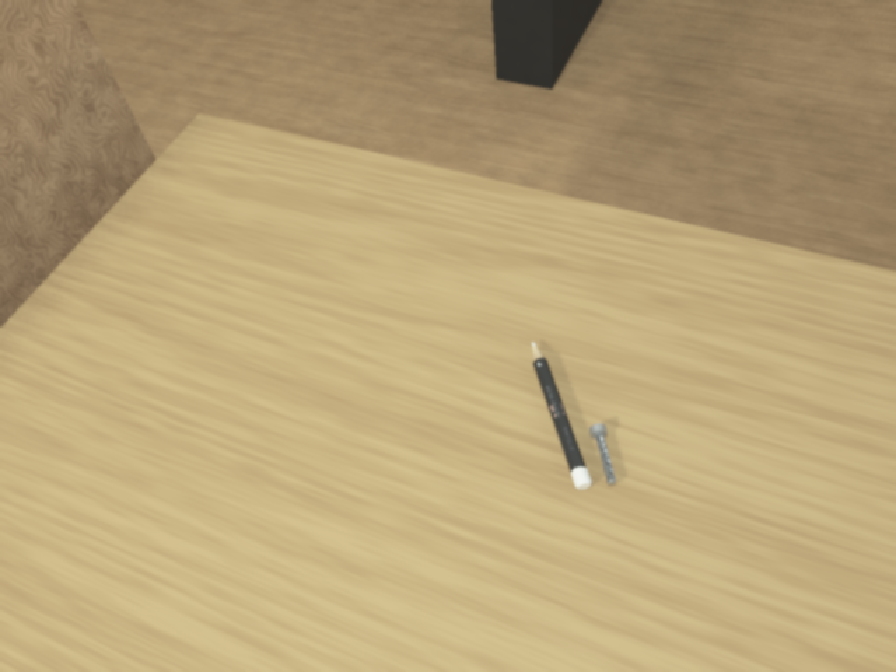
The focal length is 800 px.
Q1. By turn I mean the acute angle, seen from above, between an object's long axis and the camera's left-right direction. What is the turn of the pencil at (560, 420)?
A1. 78°

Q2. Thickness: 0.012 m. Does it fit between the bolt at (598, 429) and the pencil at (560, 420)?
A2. No

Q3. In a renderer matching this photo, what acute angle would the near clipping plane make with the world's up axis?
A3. 53°

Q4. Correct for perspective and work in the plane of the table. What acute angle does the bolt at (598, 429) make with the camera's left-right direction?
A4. 83°

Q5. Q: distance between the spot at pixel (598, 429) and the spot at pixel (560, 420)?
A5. 0.022 m

